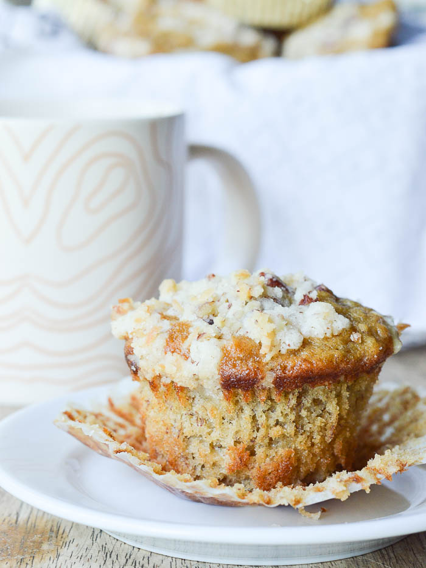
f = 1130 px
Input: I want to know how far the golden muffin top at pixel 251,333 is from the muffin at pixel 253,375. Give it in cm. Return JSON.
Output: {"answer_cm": 1.1}
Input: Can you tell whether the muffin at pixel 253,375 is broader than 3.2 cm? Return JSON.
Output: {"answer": true}
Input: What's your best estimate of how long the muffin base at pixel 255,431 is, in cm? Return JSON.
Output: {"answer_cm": 5.8}
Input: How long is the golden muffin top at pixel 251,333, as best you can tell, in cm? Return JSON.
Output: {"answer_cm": 7.8}
